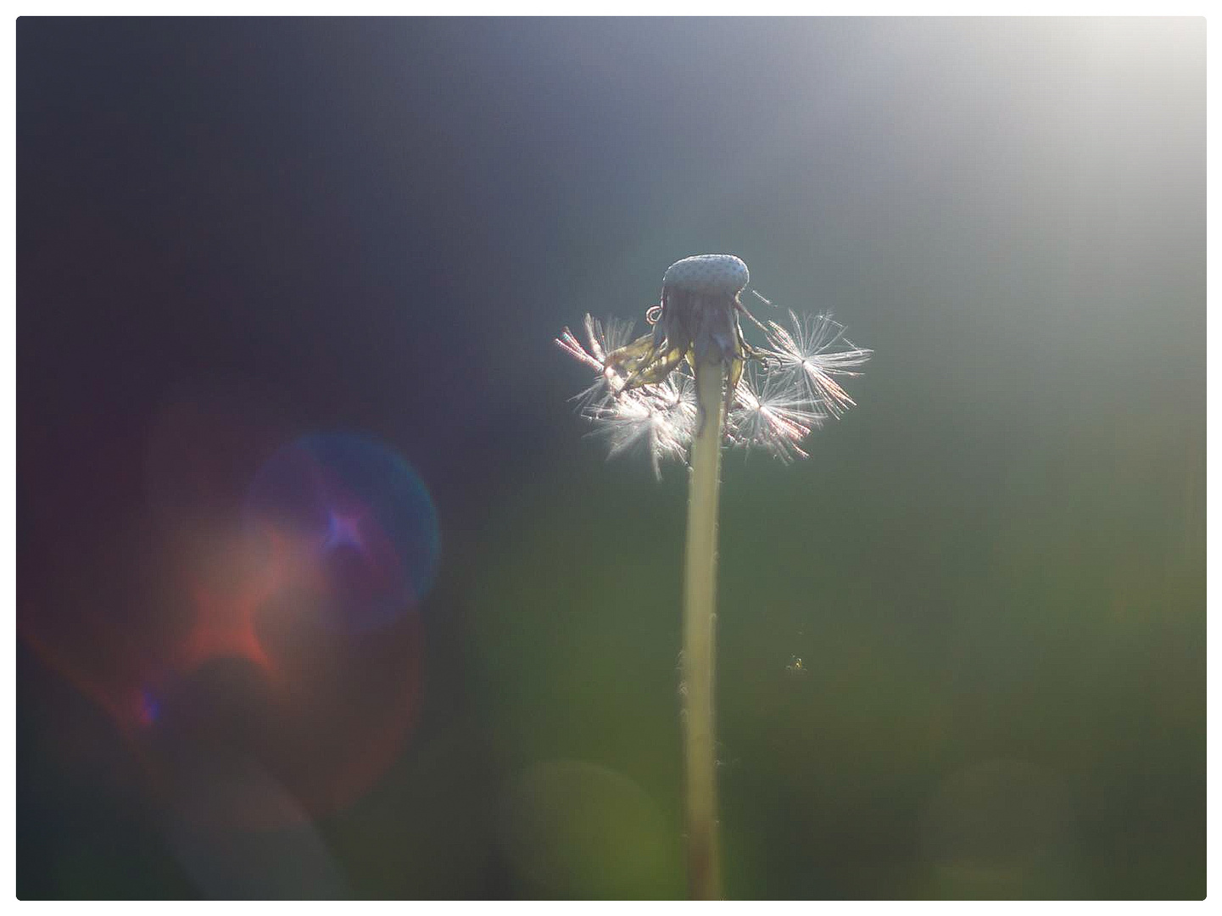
In three-dimensional space, how far apart are the green stem near (701, 639) and the dandelion near (693, 426)? I need it in mm. Number only. -> 31
Please determine how far apart the spot at pixel (639, 408) and the spot at pixel (722, 276) are. I need it in mm. Number only. -> 36
Between the spot at pixel (639, 408) and the spot at pixel (722, 276), which is further from where the shot was taken? -> spot at pixel (639, 408)
I'd like the distance from the camera to the dandelion near (693, 426). I need it in mm. Number only. -> 136
For this image, determine the depth of the green stem near (701, 639). I need it in mm. Number only. -> 119
